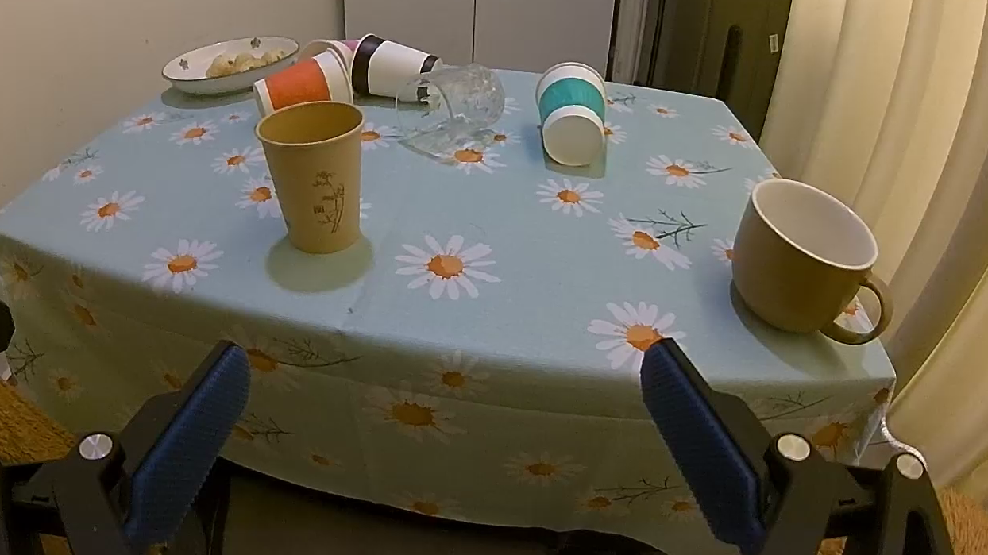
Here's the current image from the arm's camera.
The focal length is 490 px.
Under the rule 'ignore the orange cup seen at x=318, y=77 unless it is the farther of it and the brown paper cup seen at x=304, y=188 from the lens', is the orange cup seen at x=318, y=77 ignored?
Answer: No
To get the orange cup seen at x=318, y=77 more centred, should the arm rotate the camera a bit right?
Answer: No
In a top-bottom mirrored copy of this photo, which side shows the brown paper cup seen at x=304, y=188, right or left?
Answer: Left
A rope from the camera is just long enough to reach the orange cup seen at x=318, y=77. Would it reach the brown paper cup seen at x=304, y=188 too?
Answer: Yes
